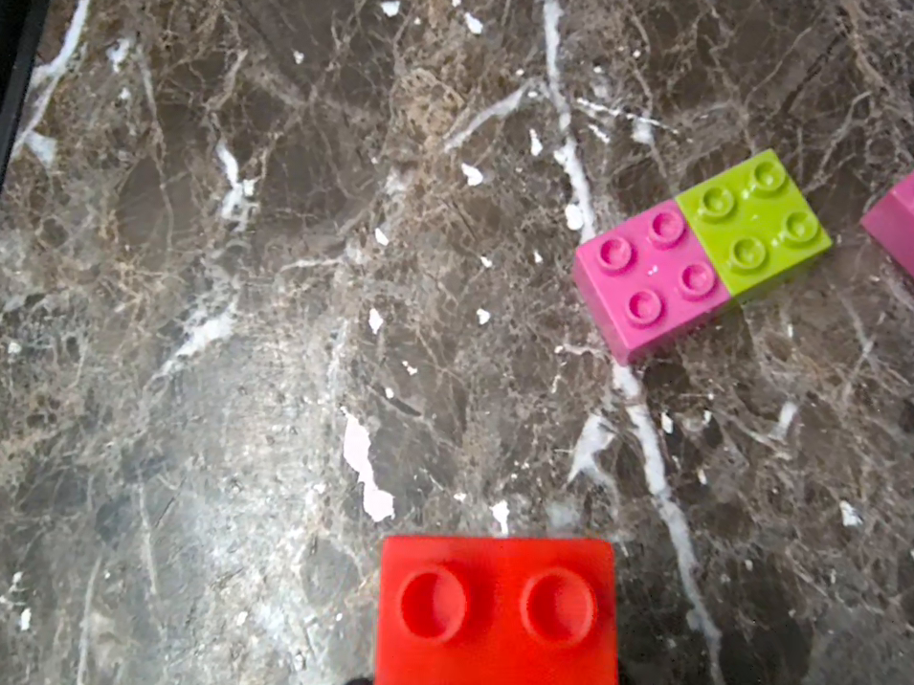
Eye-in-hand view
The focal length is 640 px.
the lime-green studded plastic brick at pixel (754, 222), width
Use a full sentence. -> The real-world width of the lime-green studded plastic brick at pixel (754, 222) is close to 0.031 m.
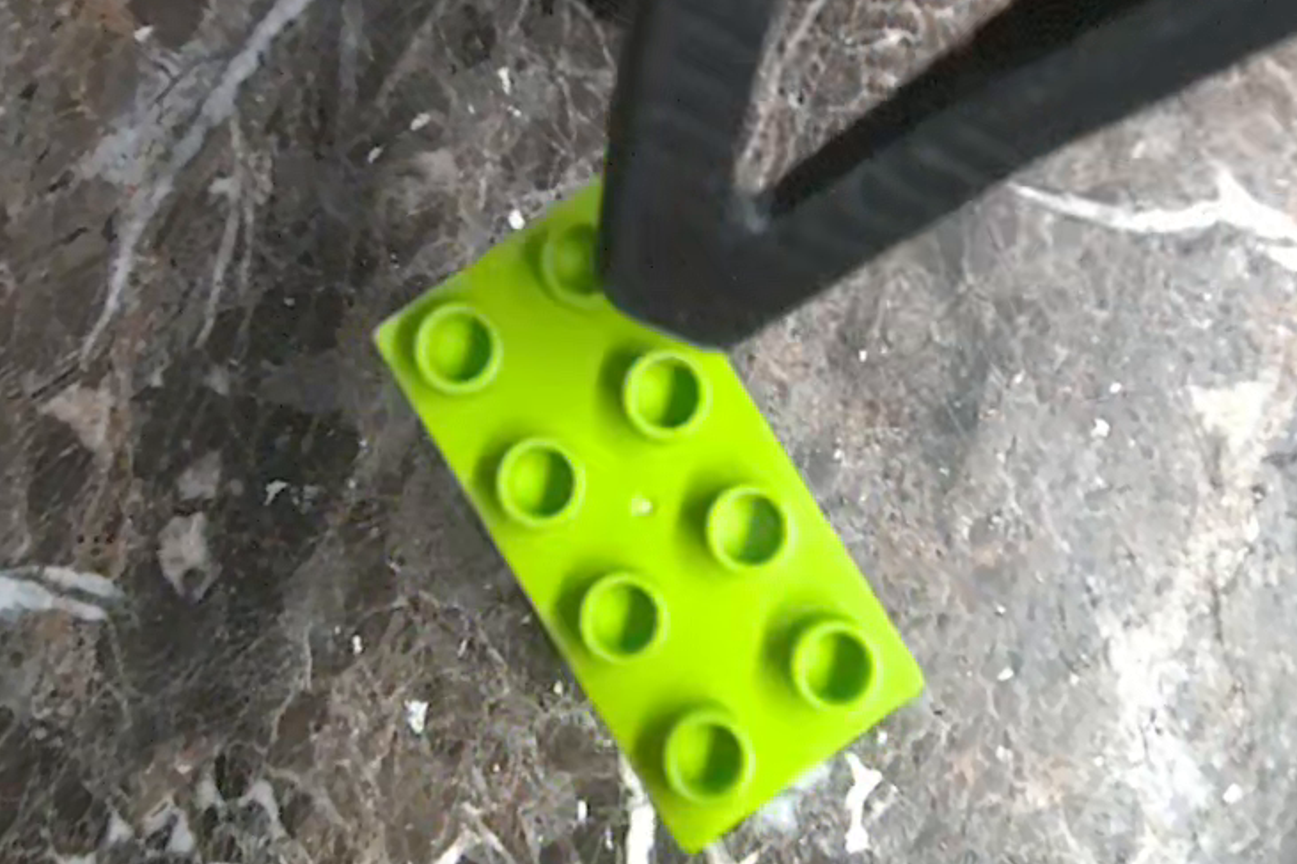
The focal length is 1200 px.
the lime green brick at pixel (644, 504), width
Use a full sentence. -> The real-world width of the lime green brick at pixel (644, 504) is close to 0.031 m.
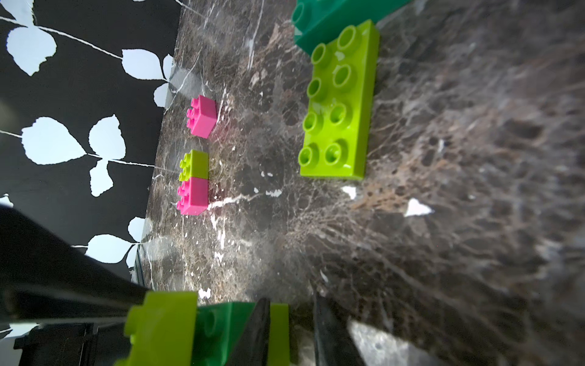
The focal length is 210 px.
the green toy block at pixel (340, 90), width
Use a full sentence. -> The real-world width of the green toy block at pixel (340, 90) is close to 0.031 m.
